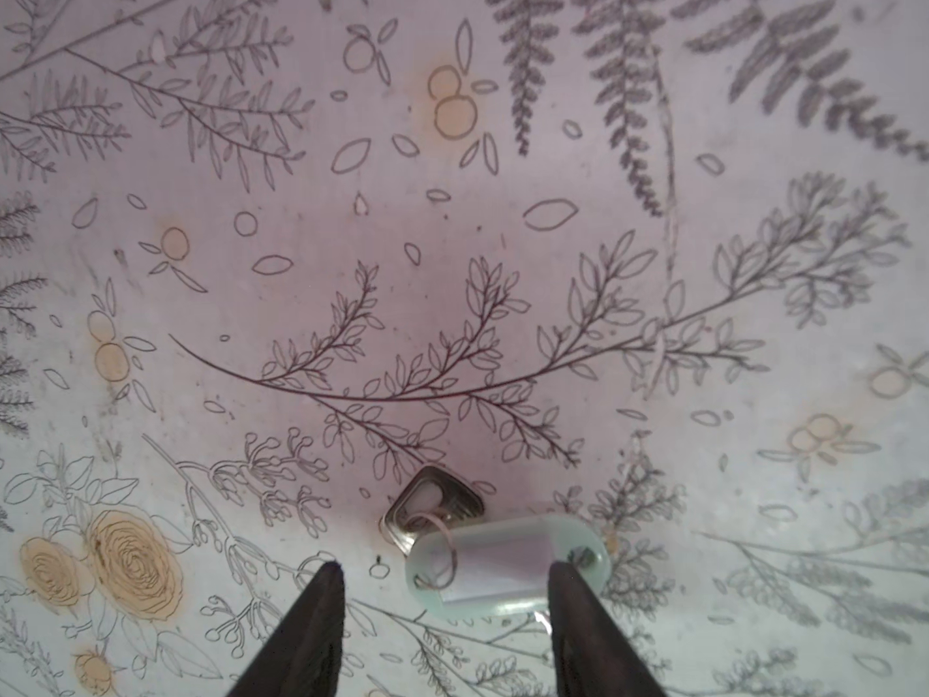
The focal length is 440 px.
<question>How far are the tips of the gripper jaws from the pale oval tag located at [507, 566] in mm? Just the number.</question>
<answer>16</answer>
<question>Tell me how far into the scene the dark grey metal key located at [436, 502] sits, measured from the camera. (in mm) Just the number.</question>
<answer>110</answer>
<question>In the gripper's own frame, what's the up/down move from the current aim to the dark grey metal key located at [436, 502] in mm?</question>
<answer>up: 4</answer>
